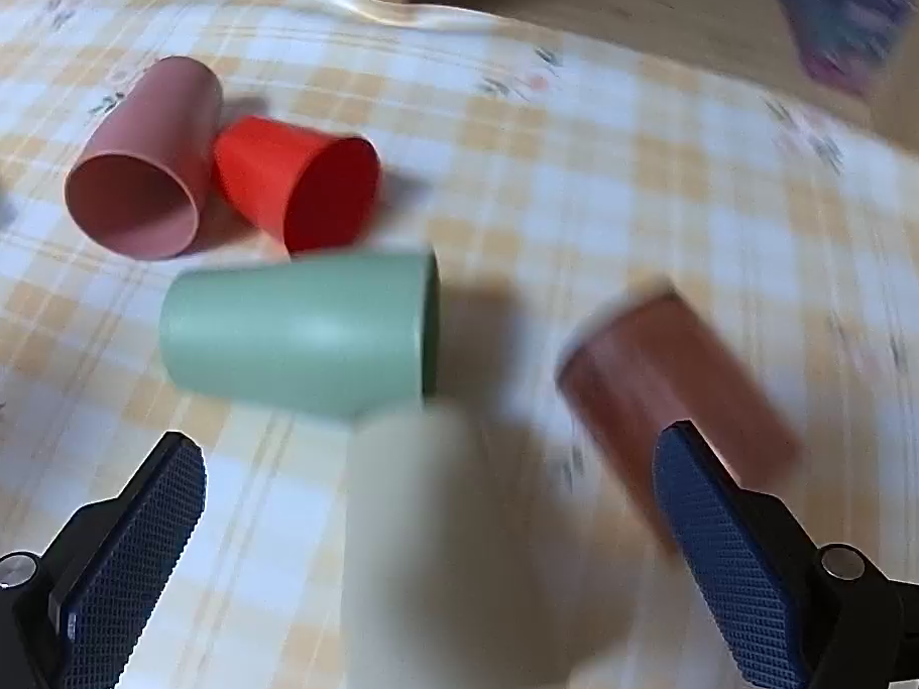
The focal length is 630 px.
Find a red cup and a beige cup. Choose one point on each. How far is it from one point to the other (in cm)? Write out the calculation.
Red cup: pixel (308, 187), depth ≈ 27.5 cm
Beige cup: pixel (447, 623), depth ≈ 15.7 cm
Difference across the image ≈ 15.0 cm
Depth difference = 27.5 - 15.7 = 11.8 cm
Total distance = √(difference across the image² + depth difference²) = √(15.0² + 11.8²) = 19.1 cm
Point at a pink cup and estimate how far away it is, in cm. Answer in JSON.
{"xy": [139, 183], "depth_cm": 31.0}
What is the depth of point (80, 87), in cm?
39.4
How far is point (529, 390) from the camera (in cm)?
27.1
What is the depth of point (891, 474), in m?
0.240
